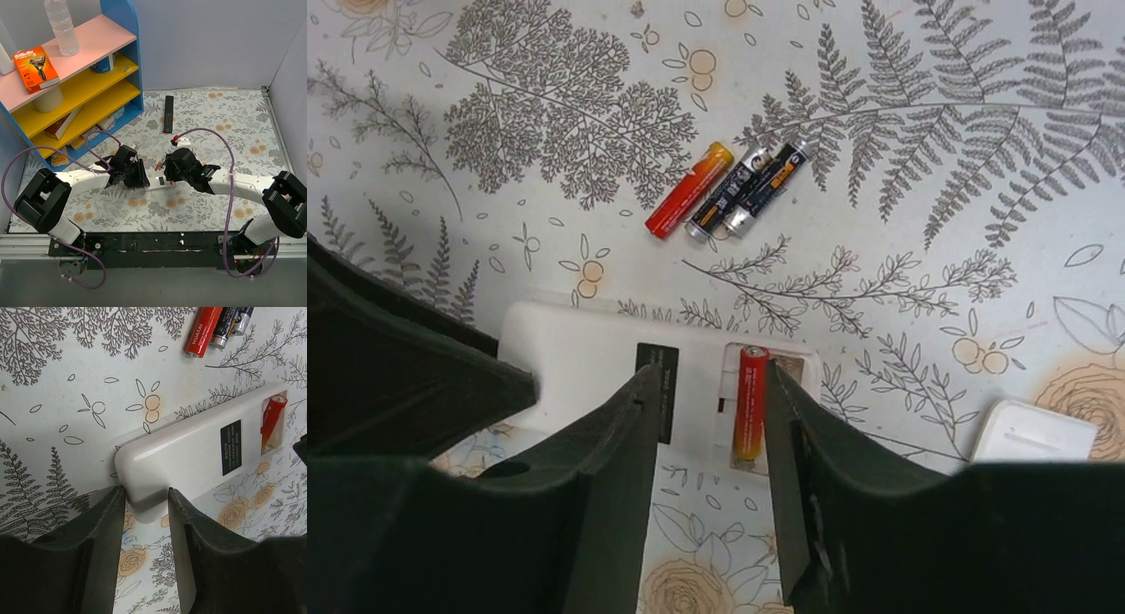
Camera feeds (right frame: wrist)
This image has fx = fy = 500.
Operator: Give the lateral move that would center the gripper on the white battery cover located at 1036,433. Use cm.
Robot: 11.2 to the right
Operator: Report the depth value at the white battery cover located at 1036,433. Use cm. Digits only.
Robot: 17.2
